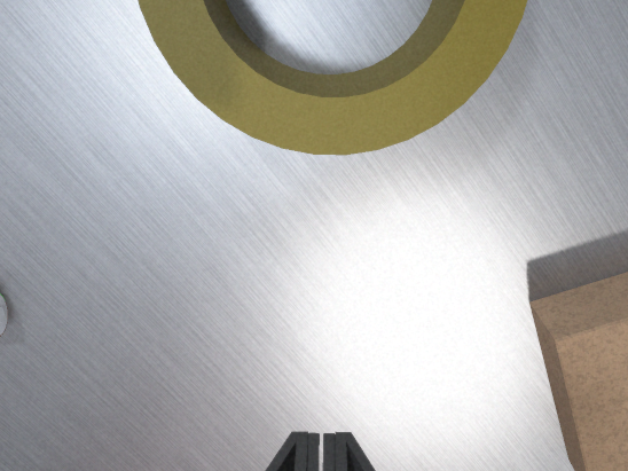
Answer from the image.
The spot at pixel <304, 272>: less than 600 mm from camera? Yes or no?
Answer: Yes.
Tell me how far into the scene the spot at pixel <109, 337> sits, measured from the camera.
Answer: Approx. 275 mm.
Hey, which is nearer the camera, the spot at pixel <152, 282> or the spot at pixel <382, 95>?
Answer: The spot at pixel <382, 95>.
Where along the depth axis is the spot at pixel <606, 256>, counting from the camera?
Answer: Approx. 264 mm.
What's the distance from my viewpoint to the spot at pixel <407, 453>?
Answer: Approx. 299 mm.
Camera distance of the spot at pixel <289, 292>?
Answer: Approx. 269 mm.
Say how far the spot at pixel <289, 292> is from the spot at pixel <152, 282>.
Answer: Approx. 55 mm.
